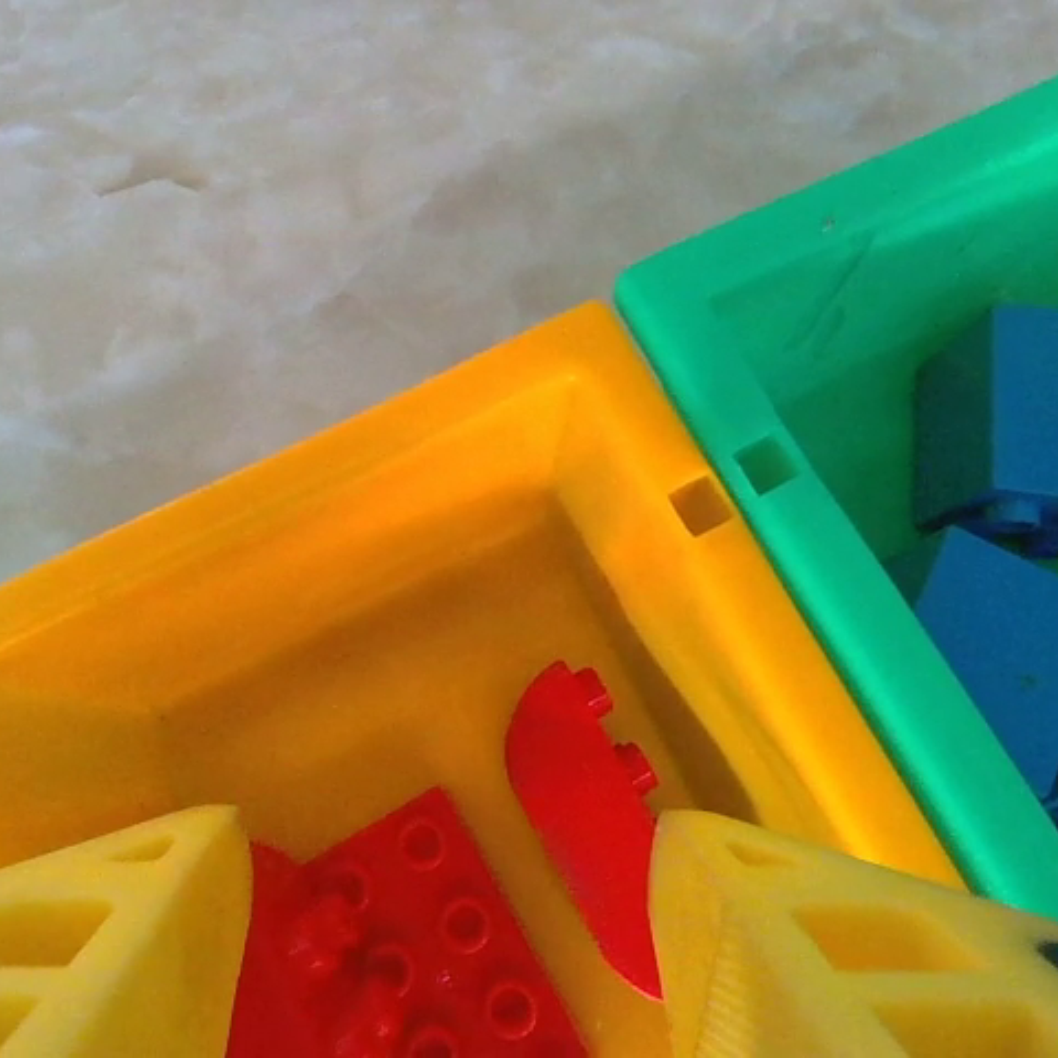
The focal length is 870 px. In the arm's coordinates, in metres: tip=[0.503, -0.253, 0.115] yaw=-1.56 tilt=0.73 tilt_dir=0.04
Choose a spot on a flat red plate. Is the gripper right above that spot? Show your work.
Flat red plate: at (424, 937)
Going straight down, the gripper lands at: (458, 822)
Offset right in the picture ≈ -0.006 m
Offset up in the picture ≈ -0.020 m
Picture right, in the arm's axes = (cos(yaw), sin(yaw)) = (cos(-1.56), sin(-1.56)) = (0.011, -1.000)
Picture up, in the arm's axes = (-sin(yaw), cos(yaw)) = (1.000, 0.011)
Move = offset right × picture right + offset up × picture up = -0.006 × (0.011, -1.000) + (-0.020) × (1.000, 0.011) = (-0.020, 0.006) m
Goal = tip + move = (0.503, -0.253) + (-0.020, 0.006) = (0.483, -0.247) m
Length of the move = √((-0.020)² + 0.006²) = 0.021 m
Lined up (within 0.02 m)? 0.021 ≥ 0.02, so no
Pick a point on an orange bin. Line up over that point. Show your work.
Orange bin: at (281, 596)
Going straight down, the gripper lands at: (458, 822)
Offset right in the picture ≈ -0.032 m
Offset up in the picture ≈ 0.039 m
Picture right, in the arm's axes = (cos(yaw), sin(yaw)) = (cos(-1.56), sin(-1.56)) = (0.011, -1.000)
Picture up, in the arm's axes = (-sin(yaw), cos(yaw)) = (1.000, 0.011)
Move = offset right × picture right + offset up × picture up = -0.032 × (0.011, -1.000) + 0.039 × (1.000, 0.011) = (0.039, 0.032) m
Goal = tip + move = (0.503, -0.253) + (0.039, 0.032) = (0.542, -0.221) m
Length of the move = √(0.039² + 0.032²) = 0.050 m
Lined up to begin with (within 0.02 m)? 0.050 ≥ 0.02, so no
